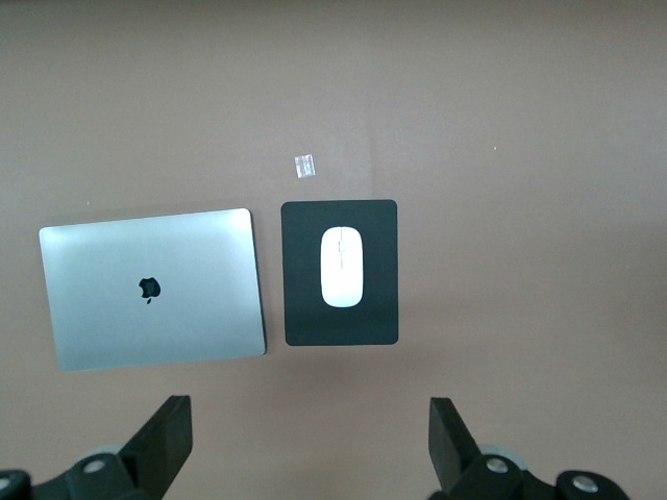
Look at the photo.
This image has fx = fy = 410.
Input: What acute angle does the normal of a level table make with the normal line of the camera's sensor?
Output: Approx. 5 degrees.
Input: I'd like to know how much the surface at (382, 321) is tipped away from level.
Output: Approx. 0 degrees.
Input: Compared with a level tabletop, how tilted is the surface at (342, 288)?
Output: Approx. 0 degrees.
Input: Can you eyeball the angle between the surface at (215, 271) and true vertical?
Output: Approx. 90 degrees.
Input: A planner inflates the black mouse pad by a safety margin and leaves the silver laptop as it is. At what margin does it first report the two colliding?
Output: Approx. 2.9cm.
